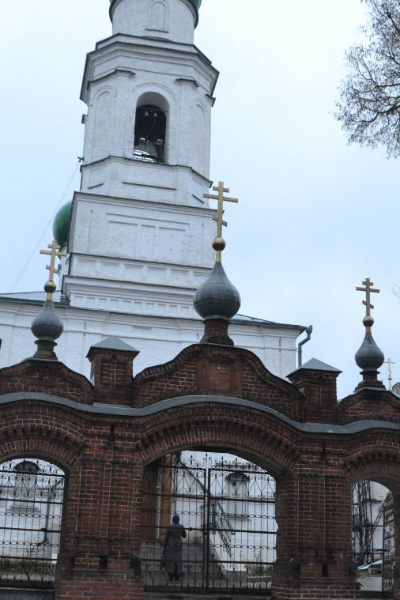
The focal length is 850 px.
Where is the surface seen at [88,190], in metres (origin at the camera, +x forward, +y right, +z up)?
(25.79, -3.38, 3.33)

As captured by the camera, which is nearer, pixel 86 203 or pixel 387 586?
pixel 387 586

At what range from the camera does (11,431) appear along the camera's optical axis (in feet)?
39.0

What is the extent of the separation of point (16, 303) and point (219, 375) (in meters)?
11.5

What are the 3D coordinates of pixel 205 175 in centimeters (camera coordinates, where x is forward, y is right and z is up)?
(2684, 18, 390)

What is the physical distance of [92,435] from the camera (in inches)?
478

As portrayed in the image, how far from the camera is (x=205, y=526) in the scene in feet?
43.4

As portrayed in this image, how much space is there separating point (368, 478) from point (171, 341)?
11011 mm

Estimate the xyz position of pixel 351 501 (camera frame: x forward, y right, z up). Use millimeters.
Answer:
(13079, 2351, -3132)

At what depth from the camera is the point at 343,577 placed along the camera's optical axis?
12619mm

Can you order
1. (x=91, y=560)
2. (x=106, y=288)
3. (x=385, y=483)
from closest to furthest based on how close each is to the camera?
1. (x=91, y=560)
2. (x=385, y=483)
3. (x=106, y=288)

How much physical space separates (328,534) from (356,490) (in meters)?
12.0

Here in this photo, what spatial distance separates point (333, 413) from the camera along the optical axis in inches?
531

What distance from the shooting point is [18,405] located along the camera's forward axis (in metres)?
12.0

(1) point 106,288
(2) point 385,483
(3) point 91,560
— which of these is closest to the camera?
(3) point 91,560

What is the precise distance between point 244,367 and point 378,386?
2.47 metres

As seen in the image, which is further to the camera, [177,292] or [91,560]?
[177,292]

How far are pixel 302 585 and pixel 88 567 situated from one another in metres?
3.19

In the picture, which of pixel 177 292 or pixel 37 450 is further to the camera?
pixel 177 292

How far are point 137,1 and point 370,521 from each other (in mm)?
17896

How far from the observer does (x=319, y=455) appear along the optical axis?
1300 cm

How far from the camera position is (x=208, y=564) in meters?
13.7

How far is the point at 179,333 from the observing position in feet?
78.3
